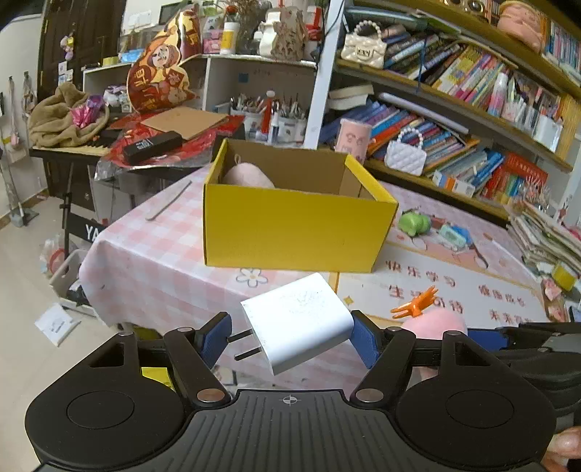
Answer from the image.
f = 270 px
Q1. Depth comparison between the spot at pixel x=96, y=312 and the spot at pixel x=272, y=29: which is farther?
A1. spot at pixel x=272, y=29

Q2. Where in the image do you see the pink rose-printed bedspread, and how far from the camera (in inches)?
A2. not visible

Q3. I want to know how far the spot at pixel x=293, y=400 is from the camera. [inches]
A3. 2.3

